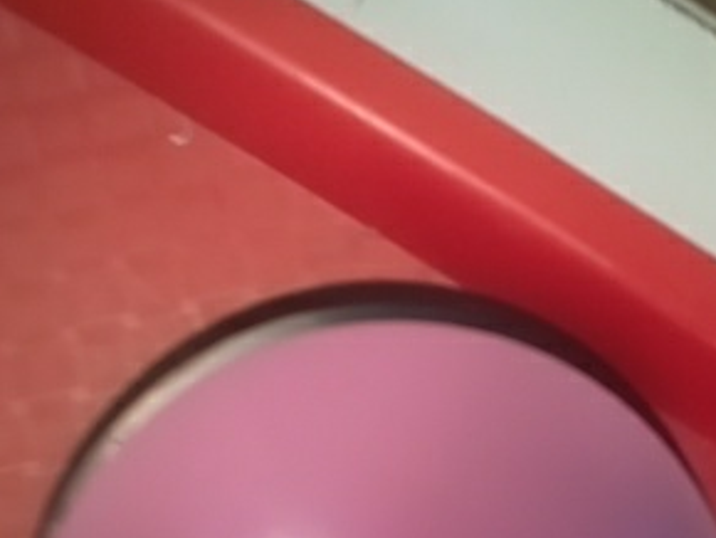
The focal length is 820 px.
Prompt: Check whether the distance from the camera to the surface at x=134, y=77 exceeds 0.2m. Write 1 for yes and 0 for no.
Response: 0

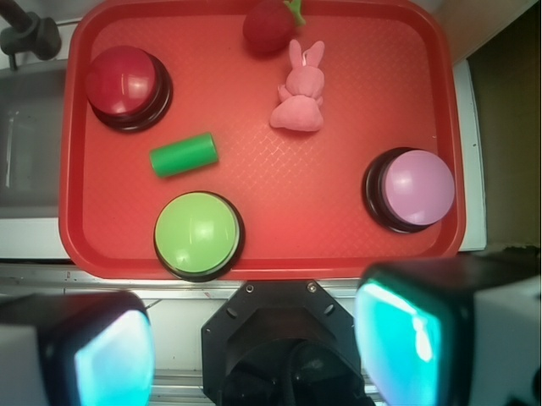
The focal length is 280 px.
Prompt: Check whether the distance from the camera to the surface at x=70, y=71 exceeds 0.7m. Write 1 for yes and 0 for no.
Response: 0

